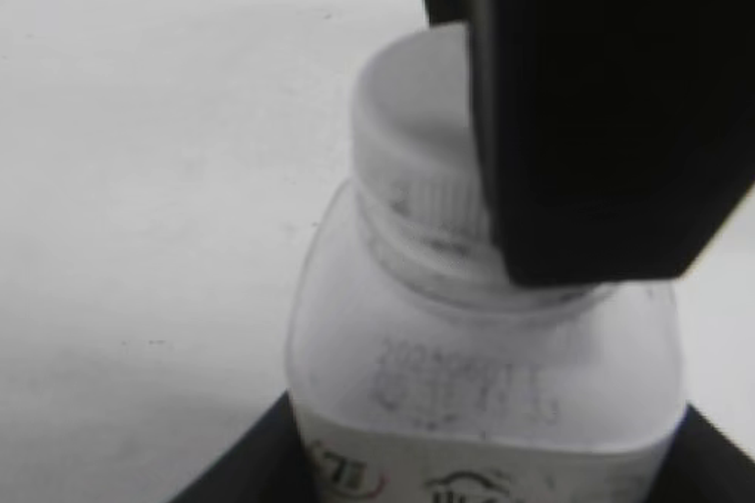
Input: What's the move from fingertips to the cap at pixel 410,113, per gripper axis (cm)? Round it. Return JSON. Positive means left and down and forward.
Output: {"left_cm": 1, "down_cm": -6, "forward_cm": -2}
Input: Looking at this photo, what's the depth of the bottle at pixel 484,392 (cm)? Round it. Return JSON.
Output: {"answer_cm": 9}
